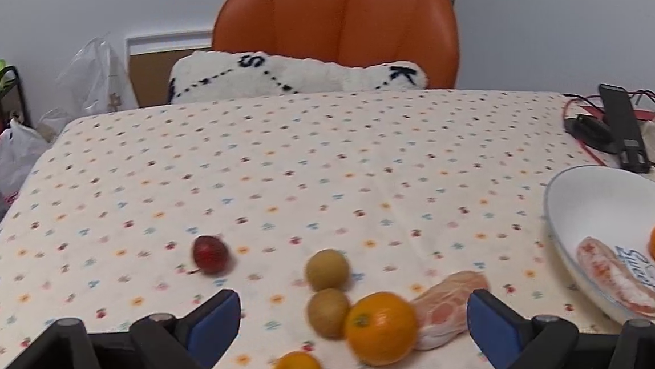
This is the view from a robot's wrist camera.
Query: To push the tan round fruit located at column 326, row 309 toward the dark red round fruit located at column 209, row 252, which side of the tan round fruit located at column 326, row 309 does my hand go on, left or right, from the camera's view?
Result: right
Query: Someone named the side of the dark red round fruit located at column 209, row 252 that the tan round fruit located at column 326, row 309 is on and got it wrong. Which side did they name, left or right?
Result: left
